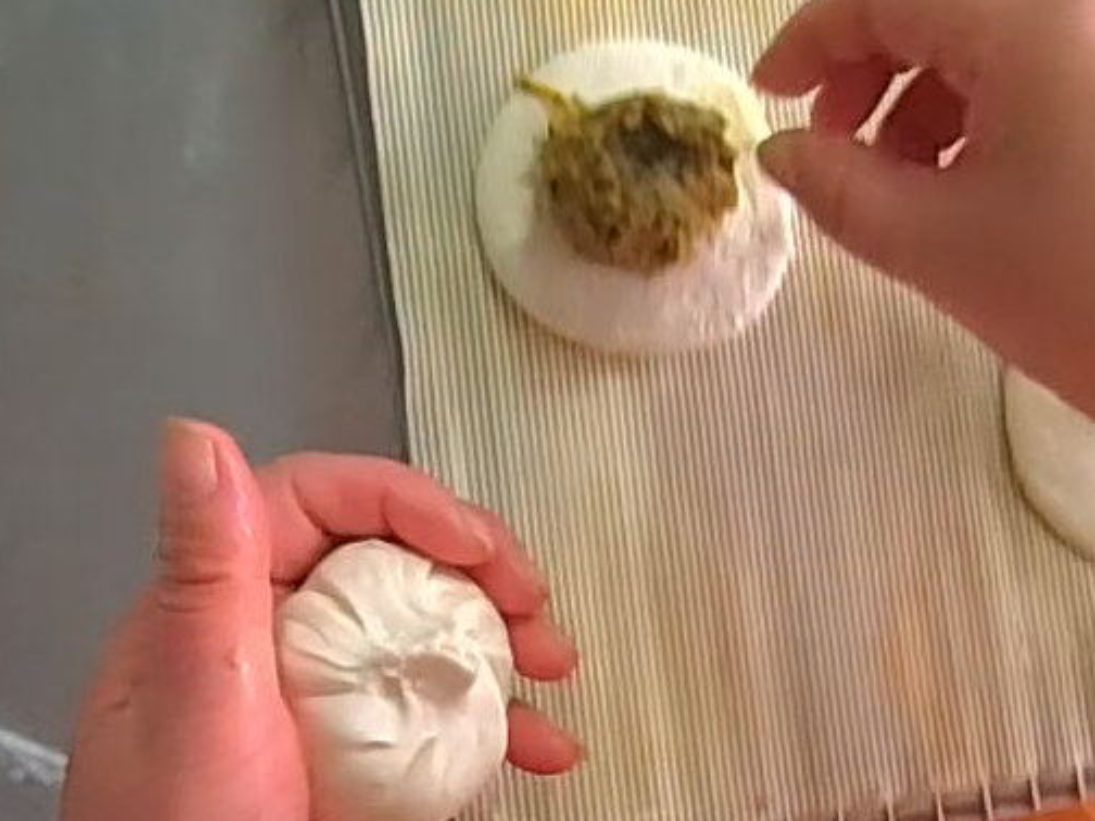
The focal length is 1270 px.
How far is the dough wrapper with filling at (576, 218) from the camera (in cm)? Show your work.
Edges: (475, 218), (797, 218)
Physical size ≈ 7.8 cm
Size in pixels = 797 − 475 = 322 px
Distance = focal length × physical size ÷ size in pixels = 1270 × 7.8 ÷ 322 = 30.8 cm
